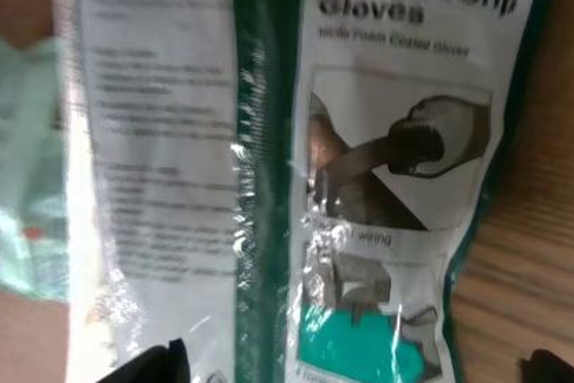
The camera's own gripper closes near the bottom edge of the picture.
In your own frame, how far and which ways do you need to move to touch the package near column 7, row 183? Roughly is fine.
Answer: 139 mm left / 5 mm up / 98 mm forward
To center the teal packet near column 386, row 46 on the gripper's axis, what sideways and vertical motion is required? Roughly is fine.
Answer: 11 mm right / 61 mm up
Along the approach axis only, how far from the fingertips to the teal packet near column 386, row 46? Roughly is fine.
Answer: 50 mm
